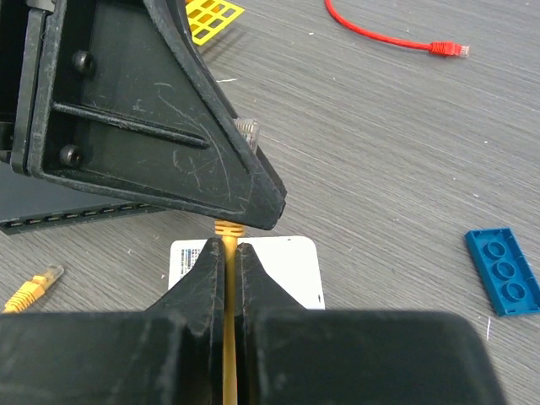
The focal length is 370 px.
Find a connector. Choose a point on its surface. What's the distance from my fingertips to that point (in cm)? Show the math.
Where the fingertips would meet: at (231, 251), depth: about 14.9 cm
Connector: at (445, 48), depth: about 38.4 cm
Ahead = object depth - fingertip depth = 38.4 - 14.9 = 23.5 cm
Right of the fingertips: about 22.3 cm
Down from the fingertips: about -18.7 cm
Straight-line distance = sqrt(ahead^2 + right^2 + down^2) = sqrt(23.5^2 + 22.3^2 + (-18.7)^2) = 37.4 cm
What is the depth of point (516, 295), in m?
0.257
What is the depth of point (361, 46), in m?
0.402
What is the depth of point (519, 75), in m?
0.378
